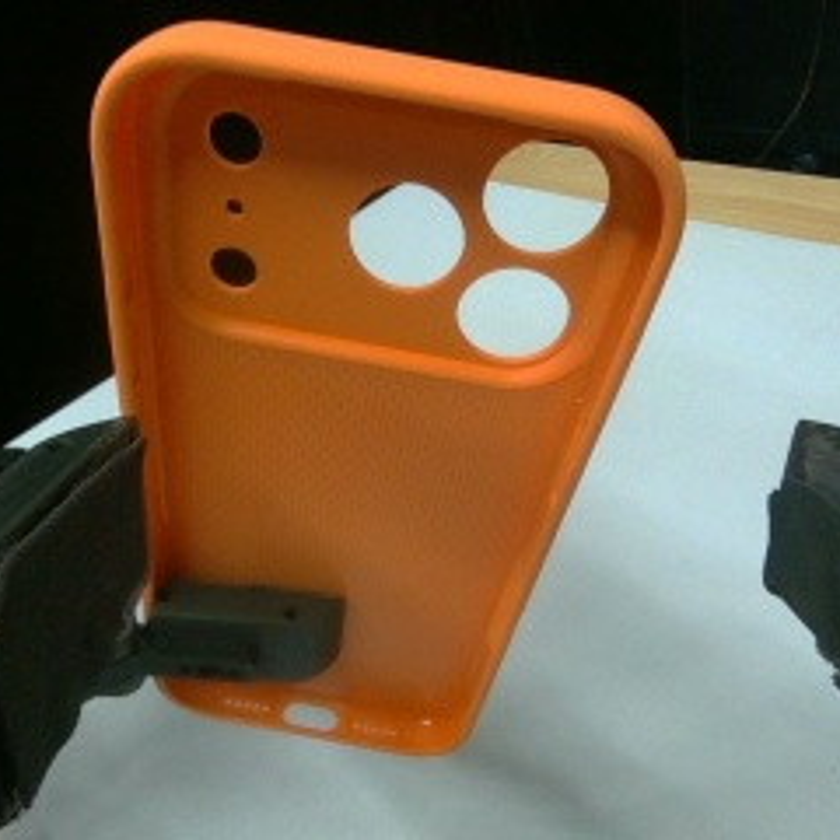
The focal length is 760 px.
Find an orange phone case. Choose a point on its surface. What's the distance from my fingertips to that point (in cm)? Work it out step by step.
Where the fingertips would meet: pixel (440, 463), depth ~ 11.2 cm
Orange phone case: pixel (369, 446), depth ~ 13.4 cm
Ahead = object depth - fingertip depth = 13.4 - 11.2 = 2.2 cm
Right of the fingertips ~ -1.1 cm
Down from the fingertips ~ -0.2 cm
Straight-line distance = sqrt(ahead**2 + right**2 + down**2) = sqrt(2.2**2 + (-1.1)**2 + (-0.2)**2) = 2.5 cm
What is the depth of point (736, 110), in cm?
148.9
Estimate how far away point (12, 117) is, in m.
0.81
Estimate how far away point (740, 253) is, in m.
0.39
